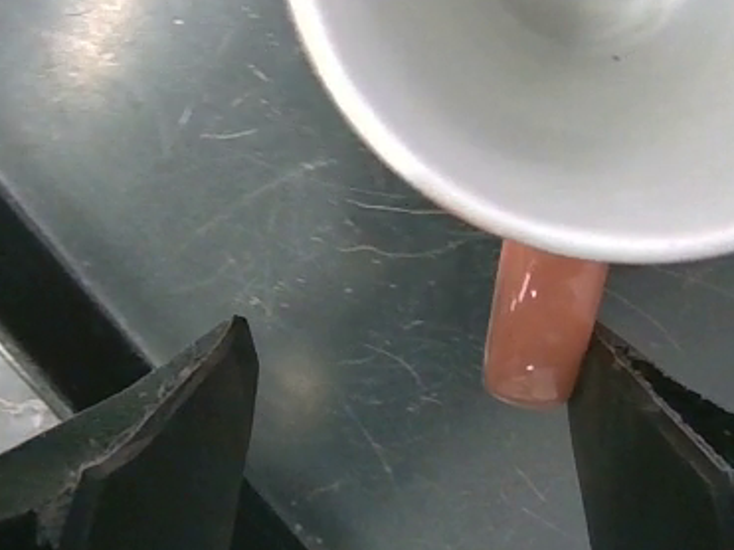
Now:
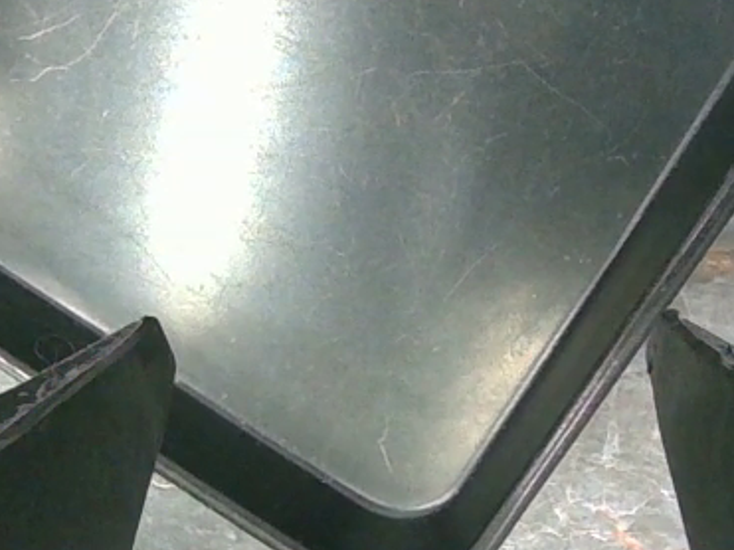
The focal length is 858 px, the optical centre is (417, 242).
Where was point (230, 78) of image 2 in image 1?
hidden
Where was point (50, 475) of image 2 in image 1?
on the gripper
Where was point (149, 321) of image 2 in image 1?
on the gripper
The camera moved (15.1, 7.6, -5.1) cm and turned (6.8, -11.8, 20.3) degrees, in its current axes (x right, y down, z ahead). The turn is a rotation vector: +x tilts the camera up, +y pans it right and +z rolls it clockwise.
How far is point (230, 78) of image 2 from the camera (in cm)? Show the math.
Same point in image 1: hidden, so can't triangulate
Estimated depth ≈ 25.0 cm
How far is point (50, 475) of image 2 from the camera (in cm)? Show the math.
Same point in image 1: it moves with the camera, so can't triangulate
Estimated depth ≈ 10.0 cm
